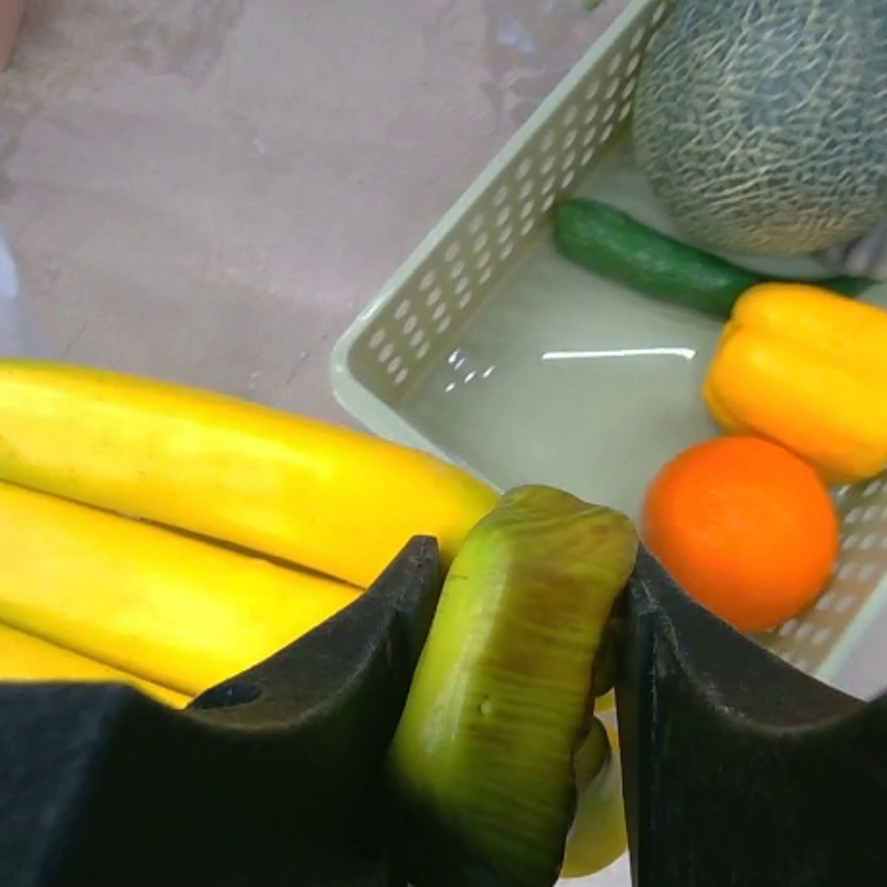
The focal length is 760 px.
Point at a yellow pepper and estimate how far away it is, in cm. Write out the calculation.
Location: (816, 371)
Edge pixels: (786, 445), (853, 300)
Apparent size = √((853 − 786)² + (445 − 300)²) = 160 px
Real size ≈ 6.3 cm
Distance = focal length × real size / apparent size = 760 × 6.3 / 160 = 29.9 cm
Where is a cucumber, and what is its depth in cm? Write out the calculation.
Location: (601, 236)
Edge pixels: (651, 295), (675, 238)
Apparent size = √((675 − 651)² + (295 − 238)²) = 62 px
Real size ≈ 2.7 cm
Distance = focal length × real size / apparent size = 760 × 2.7 / 62 = 33.1 cm
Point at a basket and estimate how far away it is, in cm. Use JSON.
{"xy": [476, 348], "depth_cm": 35.6}
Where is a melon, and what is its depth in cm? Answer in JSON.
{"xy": [789, 114], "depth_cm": 25.6}
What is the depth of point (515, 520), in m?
0.114
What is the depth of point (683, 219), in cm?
31.2
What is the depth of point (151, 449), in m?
0.168
